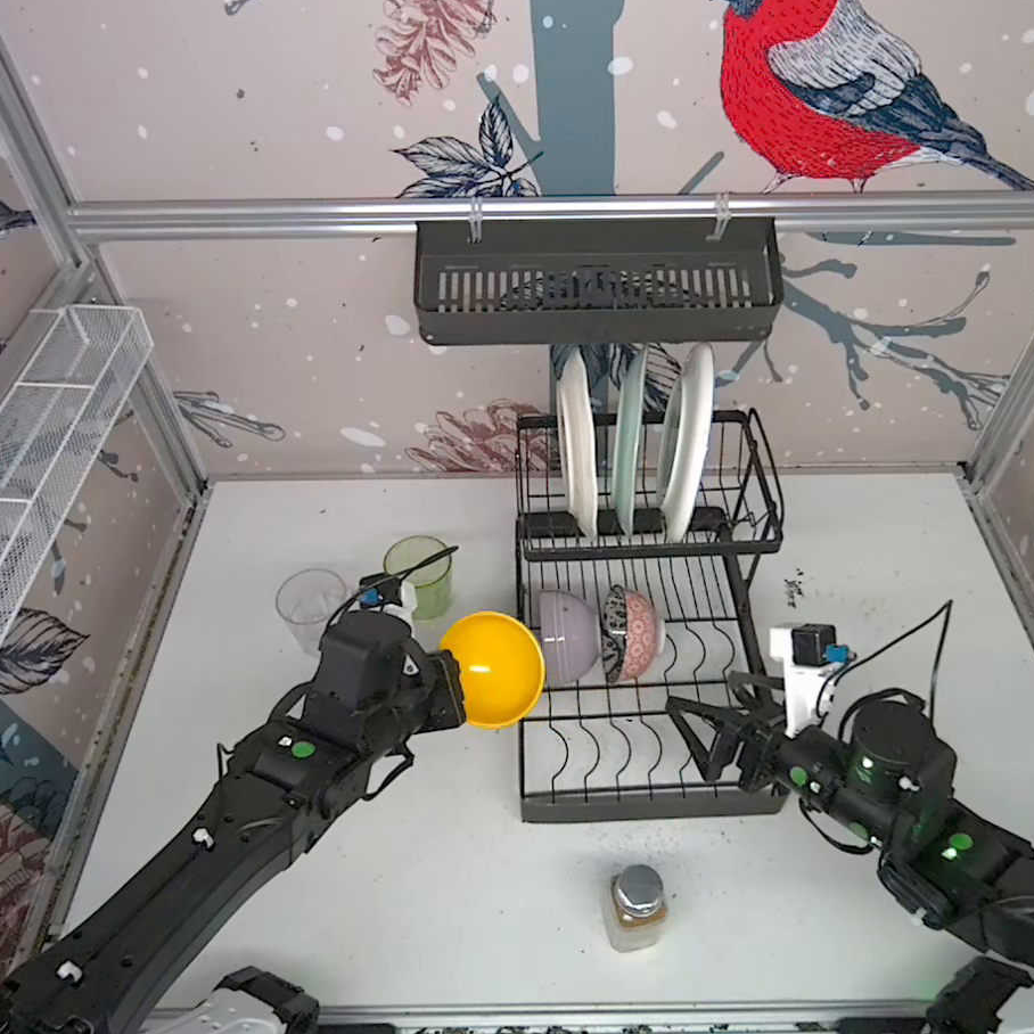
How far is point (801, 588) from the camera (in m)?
1.10
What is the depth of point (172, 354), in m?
1.11
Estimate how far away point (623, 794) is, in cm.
90.3
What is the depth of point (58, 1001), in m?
0.42
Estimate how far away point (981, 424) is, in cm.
121.7
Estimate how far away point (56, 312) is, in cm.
90.2
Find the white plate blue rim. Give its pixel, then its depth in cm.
(687, 451), 77.0 cm
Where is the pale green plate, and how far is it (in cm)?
(630, 417), 77.7 cm
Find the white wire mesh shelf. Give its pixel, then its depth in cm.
(47, 412), 86.9 cm
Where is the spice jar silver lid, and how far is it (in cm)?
(638, 913), 73.4 cm
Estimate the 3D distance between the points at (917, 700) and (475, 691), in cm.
41.1
